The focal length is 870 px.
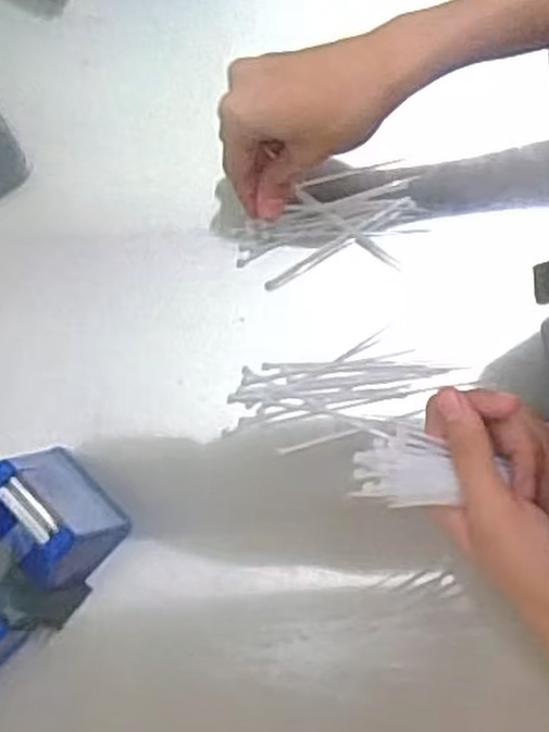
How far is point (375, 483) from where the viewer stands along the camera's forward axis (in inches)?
13.79

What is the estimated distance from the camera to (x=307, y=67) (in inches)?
16.01

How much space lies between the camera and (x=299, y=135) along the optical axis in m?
0.408

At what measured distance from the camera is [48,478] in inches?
18.22

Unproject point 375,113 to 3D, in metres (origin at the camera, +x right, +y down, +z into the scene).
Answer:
(0.048, -0.118, 0.392)

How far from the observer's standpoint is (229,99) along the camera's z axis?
1.344 ft

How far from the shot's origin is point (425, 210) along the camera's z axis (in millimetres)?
621

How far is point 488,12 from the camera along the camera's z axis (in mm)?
365

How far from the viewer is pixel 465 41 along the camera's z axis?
0.372m

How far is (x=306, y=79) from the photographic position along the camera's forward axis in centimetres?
40.3
